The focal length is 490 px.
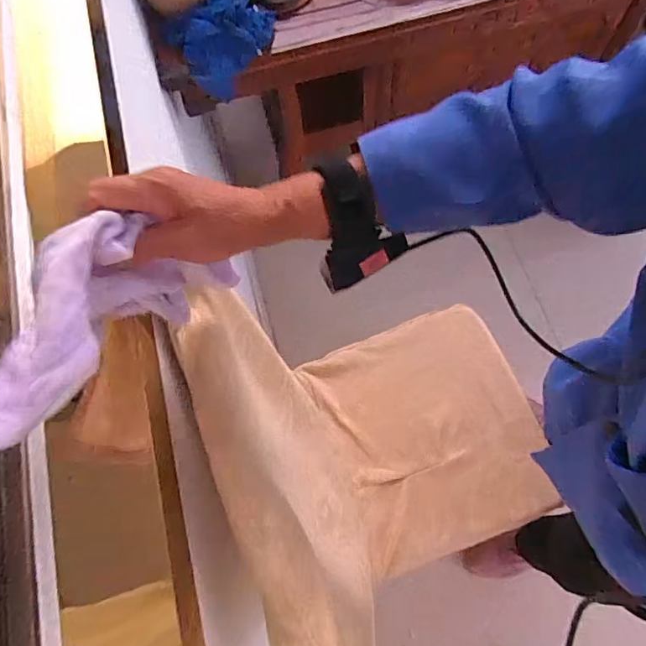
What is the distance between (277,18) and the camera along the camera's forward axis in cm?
85.5

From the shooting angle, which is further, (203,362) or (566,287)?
(566,287)

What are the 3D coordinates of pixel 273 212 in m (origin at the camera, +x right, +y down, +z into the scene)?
(-0.035, -0.078, 0.352)

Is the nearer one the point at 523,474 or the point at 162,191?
the point at 162,191

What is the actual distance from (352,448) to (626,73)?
732mm

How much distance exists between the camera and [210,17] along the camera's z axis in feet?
2.600

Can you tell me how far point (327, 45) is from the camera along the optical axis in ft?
2.838

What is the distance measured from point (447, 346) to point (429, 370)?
2.34 inches

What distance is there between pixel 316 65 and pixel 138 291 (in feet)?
2.348

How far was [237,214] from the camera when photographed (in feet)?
1.128

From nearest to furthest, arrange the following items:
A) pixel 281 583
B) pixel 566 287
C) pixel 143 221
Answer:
pixel 143 221 → pixel 281 583 → pixel 566 287

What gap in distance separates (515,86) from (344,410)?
674mm

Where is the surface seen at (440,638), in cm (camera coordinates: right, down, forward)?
(26.2, 70.0, 109.7)

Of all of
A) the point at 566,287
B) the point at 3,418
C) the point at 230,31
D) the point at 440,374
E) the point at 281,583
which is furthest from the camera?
the point at 566,287

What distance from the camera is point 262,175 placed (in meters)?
1.640

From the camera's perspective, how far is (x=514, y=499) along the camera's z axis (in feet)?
2.774

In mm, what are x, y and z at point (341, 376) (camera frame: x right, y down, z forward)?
(37, 101, 938)

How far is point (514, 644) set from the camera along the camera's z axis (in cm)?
109.3

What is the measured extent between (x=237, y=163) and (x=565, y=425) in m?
1.365

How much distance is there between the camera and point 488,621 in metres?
1.125

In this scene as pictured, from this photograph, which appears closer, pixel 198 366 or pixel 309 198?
pixel 309 198

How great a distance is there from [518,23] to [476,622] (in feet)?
4.232

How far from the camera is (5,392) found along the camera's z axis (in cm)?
32.3
